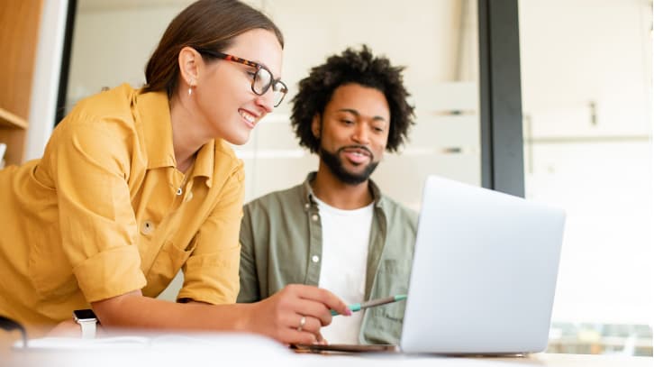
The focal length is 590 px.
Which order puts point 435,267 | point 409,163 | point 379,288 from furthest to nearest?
point 409,163 > point 379,288 > point 435,267

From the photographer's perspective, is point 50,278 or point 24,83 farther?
point 24,83

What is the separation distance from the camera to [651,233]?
238cm

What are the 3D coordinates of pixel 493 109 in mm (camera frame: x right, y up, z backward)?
(620, 276, -2186)

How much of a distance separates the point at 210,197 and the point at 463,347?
2.29 ft

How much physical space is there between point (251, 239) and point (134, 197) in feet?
2.75

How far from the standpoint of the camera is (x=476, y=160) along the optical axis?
2213 millimetres

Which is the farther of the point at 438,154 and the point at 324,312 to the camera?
the point at 438,154

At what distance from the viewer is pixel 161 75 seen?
137cm

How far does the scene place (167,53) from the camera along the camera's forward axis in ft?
4.50

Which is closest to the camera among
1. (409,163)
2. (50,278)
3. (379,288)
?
(50,278)

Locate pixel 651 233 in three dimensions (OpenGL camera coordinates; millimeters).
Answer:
(1319, -205, -2379)

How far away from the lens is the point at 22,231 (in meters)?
1.26

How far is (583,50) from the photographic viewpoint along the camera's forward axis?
7.55 ft

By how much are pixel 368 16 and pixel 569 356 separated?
1708mm

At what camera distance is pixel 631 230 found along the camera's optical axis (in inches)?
98.0

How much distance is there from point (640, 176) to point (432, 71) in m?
1.07

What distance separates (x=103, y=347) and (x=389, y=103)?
185cm

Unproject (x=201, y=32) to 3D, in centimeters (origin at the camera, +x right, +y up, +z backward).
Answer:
(-29, 35, -135)

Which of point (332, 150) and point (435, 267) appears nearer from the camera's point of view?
point (435, 267)

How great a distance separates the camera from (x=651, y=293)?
2.29 m

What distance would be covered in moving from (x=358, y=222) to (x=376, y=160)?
240mm

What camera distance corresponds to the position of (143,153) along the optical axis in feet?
3.97
